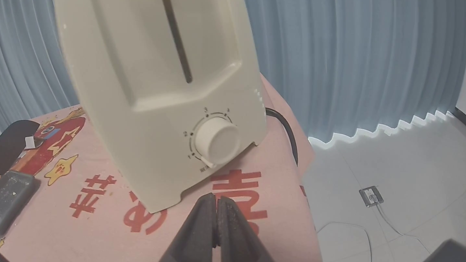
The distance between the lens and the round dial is 10 cm.
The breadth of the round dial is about 3 cm.
